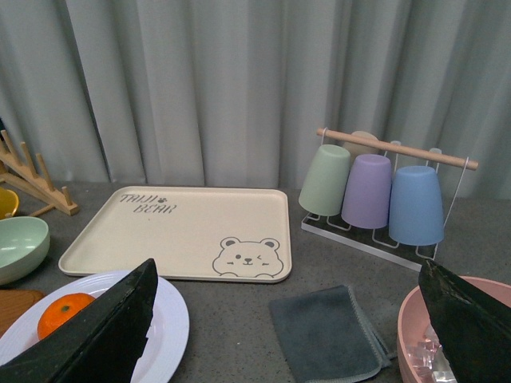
In the wrist-mounted camera's picture, how far above or below the tool's aim does the plate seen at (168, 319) appear? Down 263mm
Is the plate left or right of the robot hand? Left
I need the offset from my fingertips to the orange along my own left/right, up/down and forward/back axes. Left 227mm / down 224mm / forward 166mm
After going 290mm forward, am I still short of the plate? No
